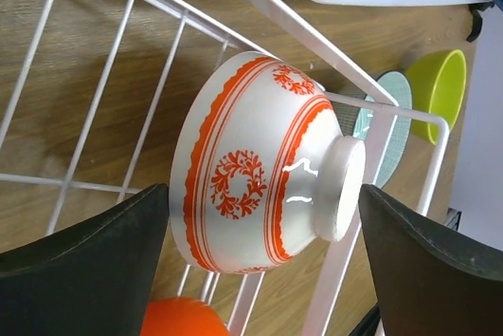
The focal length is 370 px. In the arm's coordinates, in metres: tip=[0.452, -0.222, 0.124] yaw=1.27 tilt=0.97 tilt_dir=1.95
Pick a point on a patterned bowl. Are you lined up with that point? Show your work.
Patterned bowl: at (267, 173)
Going straight down, the gripper lands at: (263, 190)
Offset right in the picture ≈ -0.007 m
Offset up in the picture ≈ 0.012 m
Picture right, in the arm's axes = (cos(yaw), sin(yaw)) = (cos(1.27), sin(1.27)) = (0.296, 0.955)
Picture up, in the arm's axes = (-sin(yaw), cos(yaw)) = (-0.955, 0.296)
Move = offset right × picture right + offset up × picture up = -0.007 × (0.296, 0.955) + 0.012 × (-0.955, 0.296) = (-0.014, -0.003) m
Target = tip + move = (0.452, -0.222) + (-0.014, -0.003) = (0.438, -0.225) m
Distance to move = √((-0.014)² + (-0.003)²) = 0.014 m
Lined up (within 0.02 m)? 0.014 < 0.02, so yes
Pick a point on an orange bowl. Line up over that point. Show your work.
Orange bowl: at (185, 334)
Going straight down, the gripper lands at: (263, 190)
Offset right in the picture ≈ -0.020 m
Offset up in the picture ≈ -0.086 m
Picture right, in the arm's axes = (cos(yaw), sin(yaw)) = (cos(1.27), sin(1.27)) = (0.296, 0.955)
Picture up, in the arm's axes = (-sin(yaw), cos(yaw)) = (-0.955, 0.296)
Move = offset right × picture right + offset up × picture up = -0.020 × (0.296, 0.955) + (-0.086) × (-0.955, 0.296) = (0.076, -0.045) m
Target = tip + move = (0.452, -0.222) + (0.076, -0.045) = (0.528, -0.267) m
Distance to move = √(0.076² + (-0.045)²) = 0.088 m
Lined up to begin with (within 0.02 m)? 0.088 ≥ 0.02, so no
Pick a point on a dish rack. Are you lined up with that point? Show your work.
Dish rack: at (313, 329)
Going straight down, the gripper lands at: (263, 190)
Offset right in the picture ≈ 0.041 m
Offset up in the picture ≈ -0.106 m
Picture right, in the arm's axes = (cos(yaw), sin(yaw)) = (cos(1.27), sin(1.27)) = (0.296, 0.955)
Picture up, in the arm's axes = (-sin(yaw), cos(yaw)) = (-0.955, 0.296)
Move = offset right × picture right + offset up × picture up = 0.041 × (0.296, 0.955) + (-0.106) × (-0.955, 0.296) = (0.113, 0.008) m
Target = tip + move = (0.452, -0.222) + (0.113, 0.008) = (0.565, -0.214) m
Distance to move = √(0.113² + 0.008²) = 0.113 m
Lined up (within 0.02 m)? 0.113 ≥ 0.02, so no
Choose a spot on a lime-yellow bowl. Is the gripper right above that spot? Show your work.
Lime-yellow bowl: at (438, 77)
Going straight down, the gripper lands at: (263, 190)
Offset right in the picture ≈ 0.306 m
Offset up in the picture ≈ 0.005 m
Picture right, in the arm's axes = (cos(yaw), sin(yaw)) = (cos(1.27), sin(1.27)) = (0.296, 0.955)
Picture up, in the arm's axes = (-sin(yaw), cos(yaw)) = (-0.955, 0.296)
Move = offset right × picture right + offset up × picture up = 0.306 × (0.296, 0.955) + 0.005 × (-0.955, 0.296) = (0.086, 0.294) m
Target = tip + move = (0.452, -0.222) + (0.086, 0.294) = (0.538, 0.072) m
Distance to move = √(0.086² + 0.294²) = 0.306 m
Lined up (within 0.02 m)? 0.306 ≥ 0.02, so no
